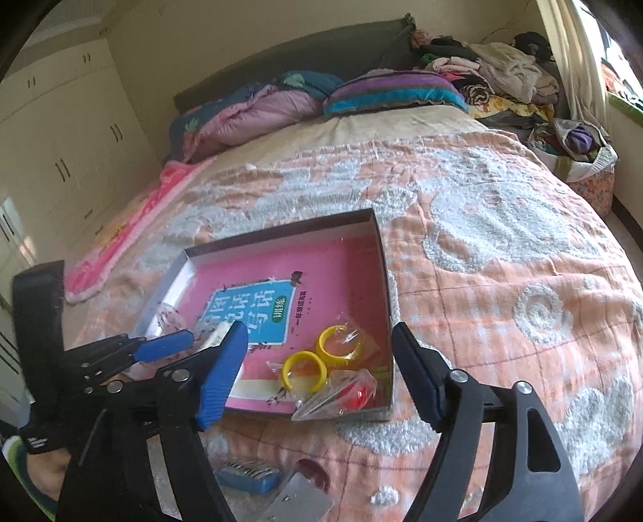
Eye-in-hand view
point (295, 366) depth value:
192 millimeters
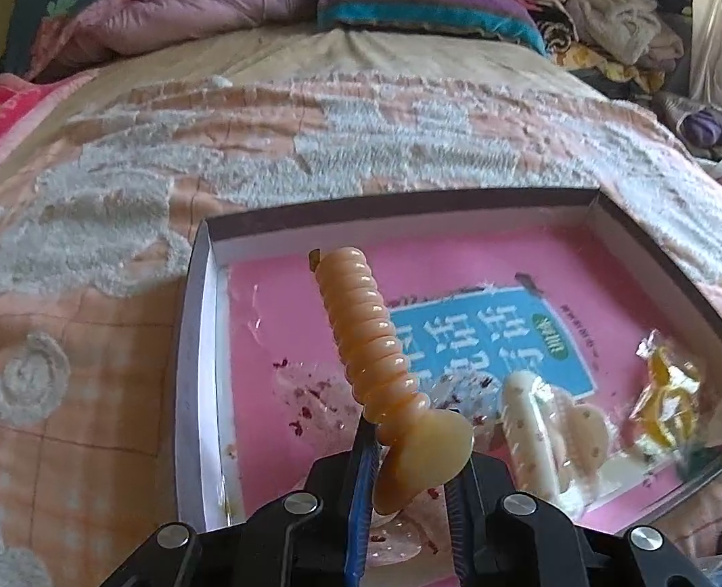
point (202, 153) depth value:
378 millimeters
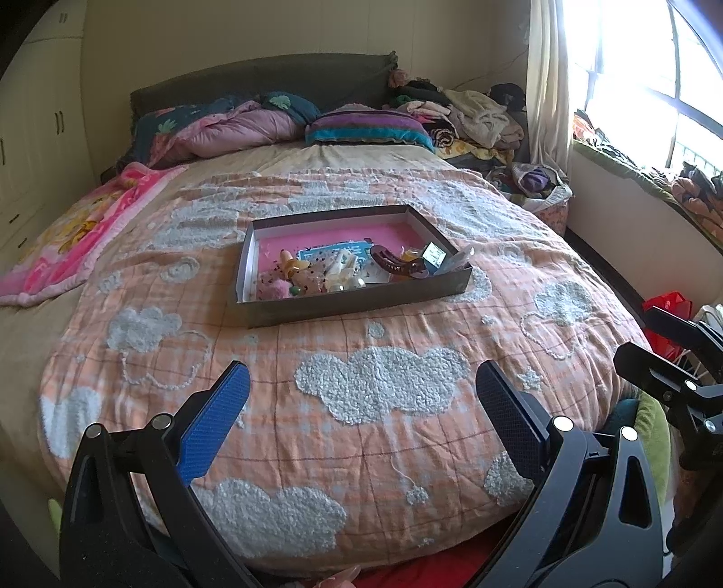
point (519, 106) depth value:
1513 millimeters
